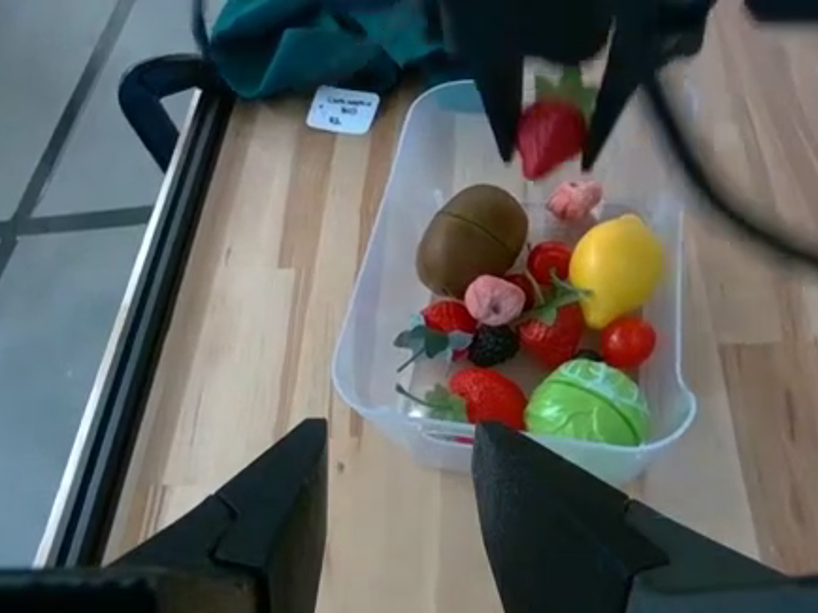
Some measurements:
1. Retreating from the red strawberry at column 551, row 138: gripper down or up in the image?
down
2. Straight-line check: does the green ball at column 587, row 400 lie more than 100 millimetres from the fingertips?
yes
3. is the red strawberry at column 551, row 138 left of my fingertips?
no
